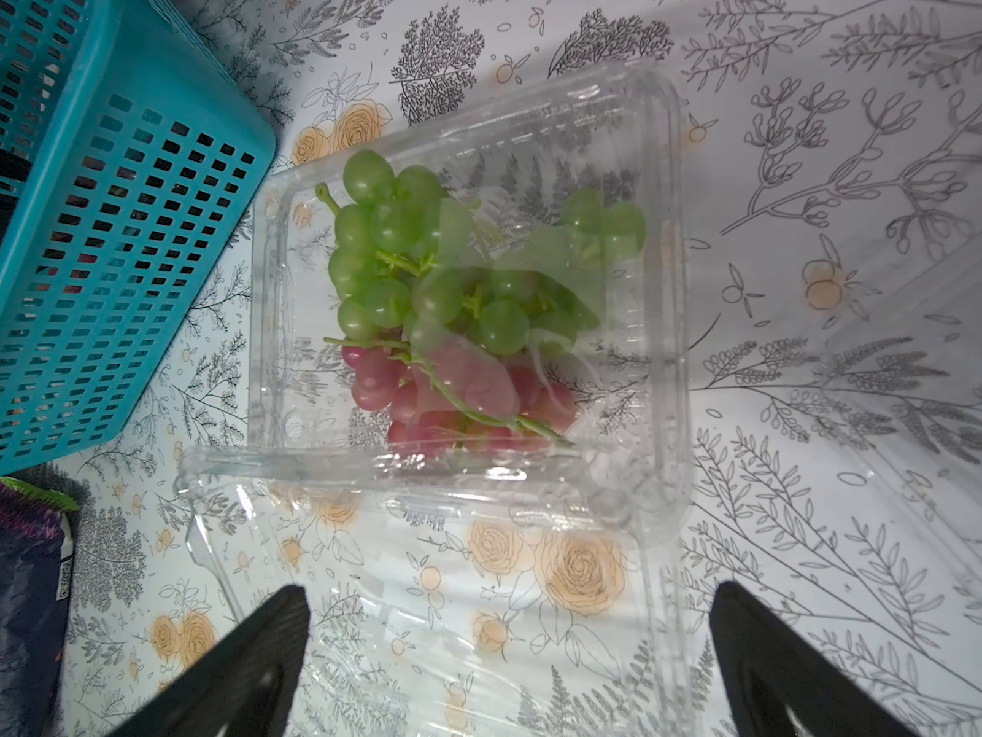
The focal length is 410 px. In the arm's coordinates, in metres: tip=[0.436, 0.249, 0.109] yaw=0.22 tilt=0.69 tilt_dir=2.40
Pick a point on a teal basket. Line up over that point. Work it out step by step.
Teal basket: pixel (91, 85)
Going straight down, the gripper lands at: (596, 516)
Offset right in the picture ≈ -0.183 m
Offset up in the picture ≈ 0.166 m
Picture right, in the arm's axes = (cos(yaw), sin(yaw)) = (cos(0.22), sin(0.22)) = (0.976, 0.218)
Picture up, in the arm's axes = (-sin(yaw), cos(yaw)) = (-0.218, 0.976)
Move = offset right · picture right + offset up · picture up = -0.183 · (0.976, 0.218) + 0.166 · (-0.218, 0.976) = (-0.215, 0.122) m
New position = tip + move = (0.436, 0.249) + (-0.215, 0.122) = (0.221, 0.371) m
Length of the move = √((-0.215)² + 0.122²) = 0.247 m
Lined up before moving (within 0.02 m)? 0.247 ≥ 0.02, so no
